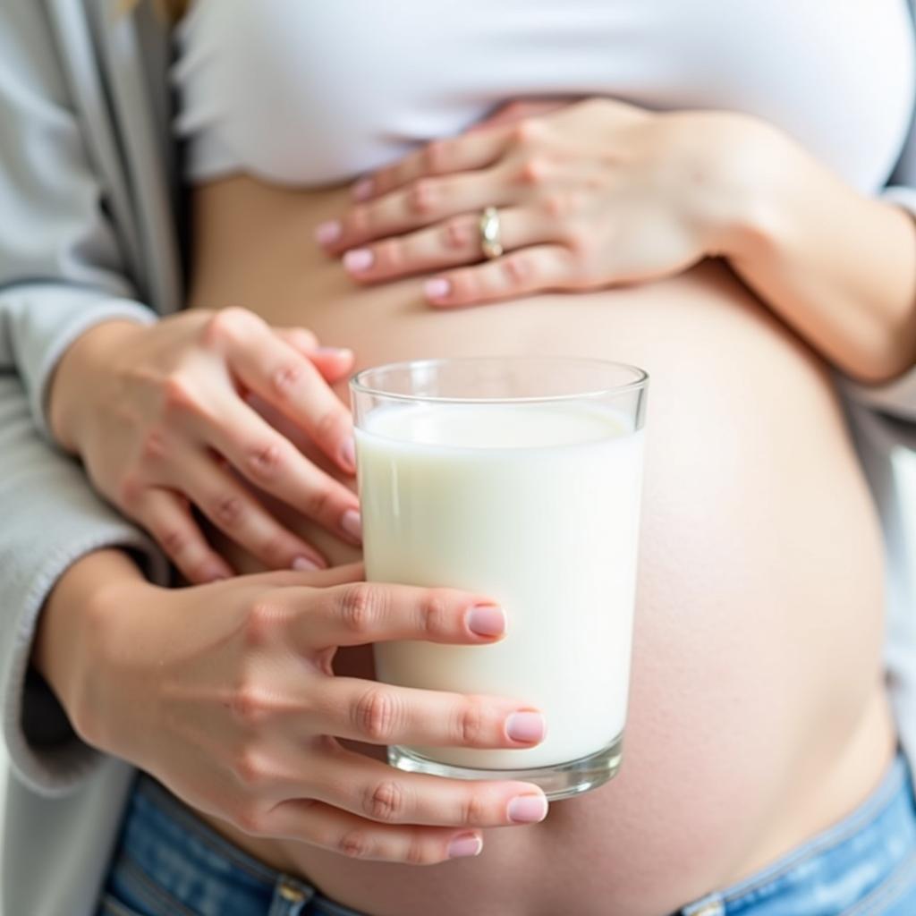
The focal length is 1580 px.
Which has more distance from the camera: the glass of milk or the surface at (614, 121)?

For the surface at (614, 121) versus the glass of milk, the deeper object is the surface at (614, 121).

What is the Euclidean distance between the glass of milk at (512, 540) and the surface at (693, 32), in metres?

Between the glass of milk at (512, 540) and the surface at (693, 32), the distance is 0.244m.

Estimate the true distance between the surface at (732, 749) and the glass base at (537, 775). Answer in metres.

A string stretched from the surface at (732, 749) to the glass base at (537, 775) would measure 0.112m.

